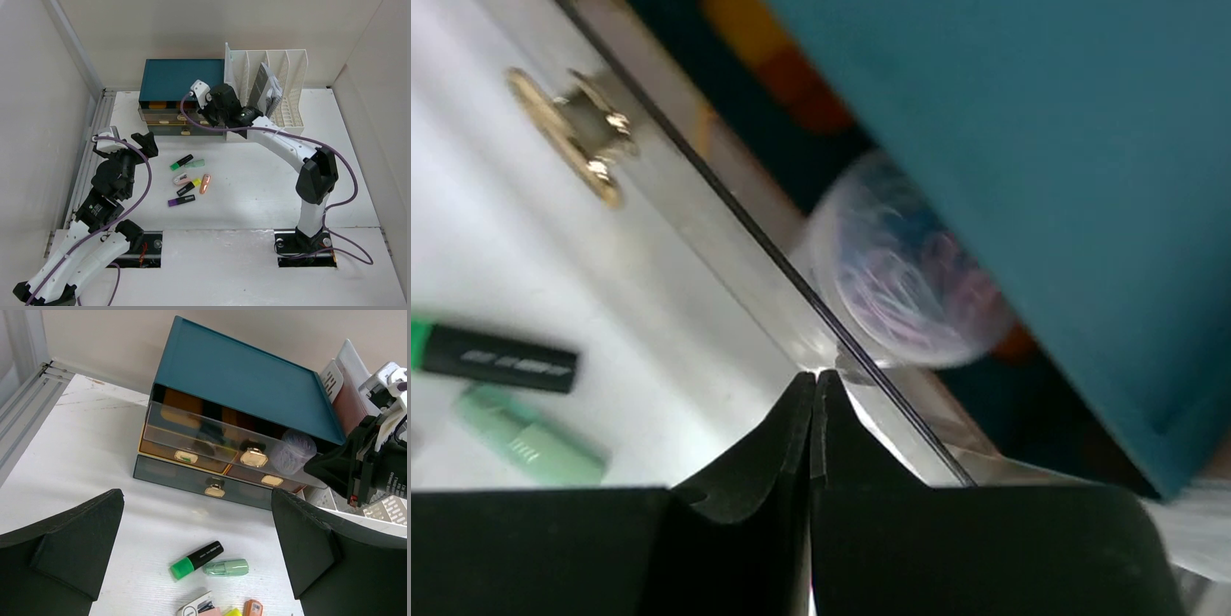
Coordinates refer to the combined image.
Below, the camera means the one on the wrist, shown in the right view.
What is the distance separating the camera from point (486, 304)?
0.32 m

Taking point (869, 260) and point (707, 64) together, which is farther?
point (707, 64)

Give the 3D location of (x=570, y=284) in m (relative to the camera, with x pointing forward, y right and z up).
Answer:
(0.327, -0.139, 0.014)

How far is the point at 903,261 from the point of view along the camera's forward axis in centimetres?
16.2

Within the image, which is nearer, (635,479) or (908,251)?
(908,251)

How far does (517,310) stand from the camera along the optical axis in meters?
0.32

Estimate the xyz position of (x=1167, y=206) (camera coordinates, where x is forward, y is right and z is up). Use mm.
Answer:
(146, 89, 26)

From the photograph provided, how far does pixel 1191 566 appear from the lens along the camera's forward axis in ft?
0.44

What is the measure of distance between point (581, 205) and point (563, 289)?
49 mm

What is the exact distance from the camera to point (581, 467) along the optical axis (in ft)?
1.01

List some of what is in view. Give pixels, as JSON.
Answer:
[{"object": "gold handle", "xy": [588, 130]}]

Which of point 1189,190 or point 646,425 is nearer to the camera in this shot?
point 1189,190

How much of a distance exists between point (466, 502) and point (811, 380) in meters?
0.10

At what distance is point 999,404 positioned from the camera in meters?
0.21

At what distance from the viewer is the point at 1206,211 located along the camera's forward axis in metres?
0.15

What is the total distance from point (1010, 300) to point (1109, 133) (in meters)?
0.05

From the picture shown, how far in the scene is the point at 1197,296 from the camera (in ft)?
0.47

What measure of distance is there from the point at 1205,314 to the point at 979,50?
0.09 meters
